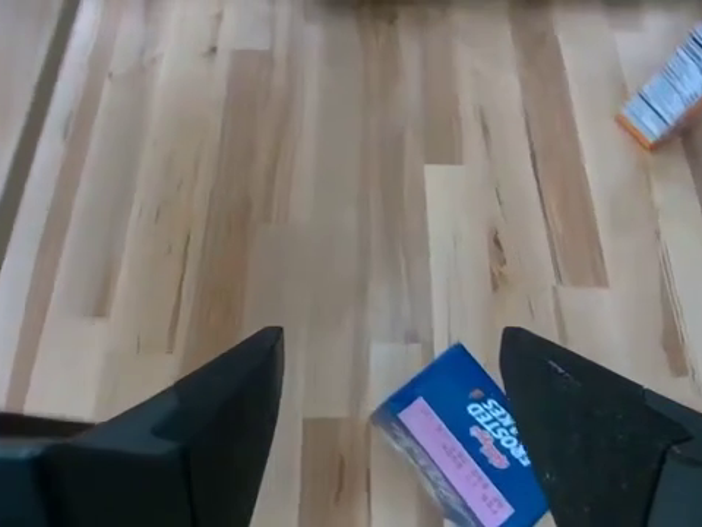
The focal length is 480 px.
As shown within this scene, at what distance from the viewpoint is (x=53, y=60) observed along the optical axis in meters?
0.227

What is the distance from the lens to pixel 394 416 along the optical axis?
0.195m

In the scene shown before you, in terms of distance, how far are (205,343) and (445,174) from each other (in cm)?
22.1

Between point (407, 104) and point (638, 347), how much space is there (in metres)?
0.258

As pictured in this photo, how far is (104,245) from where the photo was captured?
0.346m

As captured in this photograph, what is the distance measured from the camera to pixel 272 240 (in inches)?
13.82

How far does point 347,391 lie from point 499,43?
1.110ft

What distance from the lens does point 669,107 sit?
354 mm

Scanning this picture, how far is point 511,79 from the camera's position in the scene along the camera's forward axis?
415mm

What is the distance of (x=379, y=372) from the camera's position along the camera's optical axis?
318 millimetres

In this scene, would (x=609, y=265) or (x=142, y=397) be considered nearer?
(x=142, y=397)

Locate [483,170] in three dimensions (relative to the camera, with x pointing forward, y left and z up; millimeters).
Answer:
(380, -107, 75)

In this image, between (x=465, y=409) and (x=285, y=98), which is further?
(x=285, y=98)

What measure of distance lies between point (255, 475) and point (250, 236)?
0.279 metres

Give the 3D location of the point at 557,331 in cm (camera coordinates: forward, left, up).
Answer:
(33.2, -14.7, -4.8)

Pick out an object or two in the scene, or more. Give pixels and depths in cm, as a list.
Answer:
- box [461, 454]: 18.4 cm

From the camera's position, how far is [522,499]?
179 mm

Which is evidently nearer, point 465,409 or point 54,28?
point 465,409
